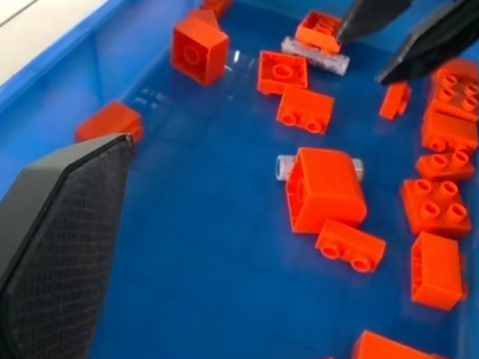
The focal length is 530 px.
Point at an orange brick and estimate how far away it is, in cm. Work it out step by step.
Location: (342, 242)
Opposite edges: (320, 234), (380, 259)
Span in pixels = √((380 - 320)² + (259 - 234)²) = 65 px
True span ≈ 2.9 cm
Distance from the camera = focal length · true span / span in pixels = 530 · 2.9 / 65 = 23.6 cm
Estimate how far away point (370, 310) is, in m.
0.230
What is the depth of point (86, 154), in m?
0.082
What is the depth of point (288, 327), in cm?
21.7
